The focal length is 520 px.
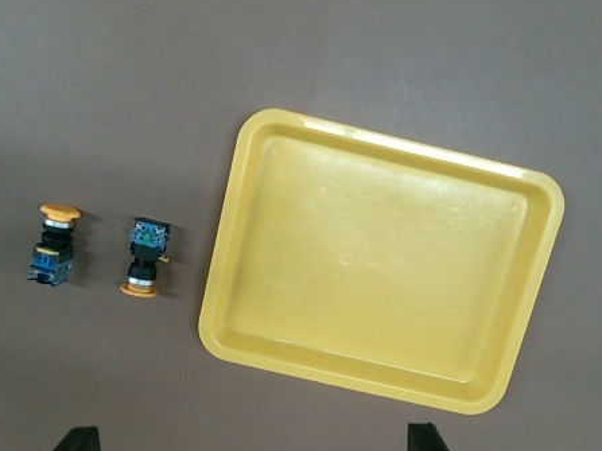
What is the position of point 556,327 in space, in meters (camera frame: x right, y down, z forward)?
(0.278, 0.112, 0.567)

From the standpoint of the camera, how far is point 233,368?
1.879 ft

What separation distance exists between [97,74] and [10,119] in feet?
0.346

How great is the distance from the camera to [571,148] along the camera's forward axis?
0.543m

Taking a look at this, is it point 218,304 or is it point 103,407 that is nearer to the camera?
point 218,304

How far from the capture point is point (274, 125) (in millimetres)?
517

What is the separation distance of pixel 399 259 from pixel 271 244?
137mm

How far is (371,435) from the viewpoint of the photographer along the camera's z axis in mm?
582

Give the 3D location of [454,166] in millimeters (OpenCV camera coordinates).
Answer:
(152, -59, 523)

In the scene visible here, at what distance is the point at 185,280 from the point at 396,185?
247 mm

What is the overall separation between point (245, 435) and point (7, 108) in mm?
439

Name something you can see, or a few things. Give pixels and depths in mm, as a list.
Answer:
- yellow tray [380, 255]: 556 mm
- yellow-capped buttons [58, 247]: 528 mm

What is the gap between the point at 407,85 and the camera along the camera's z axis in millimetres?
535

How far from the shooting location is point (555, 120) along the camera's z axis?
0.540 metres

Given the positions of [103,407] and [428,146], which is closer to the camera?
[428,146]

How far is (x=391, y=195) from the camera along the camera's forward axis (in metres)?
0.548

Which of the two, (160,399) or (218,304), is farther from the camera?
(160,399)

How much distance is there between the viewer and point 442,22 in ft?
1.731
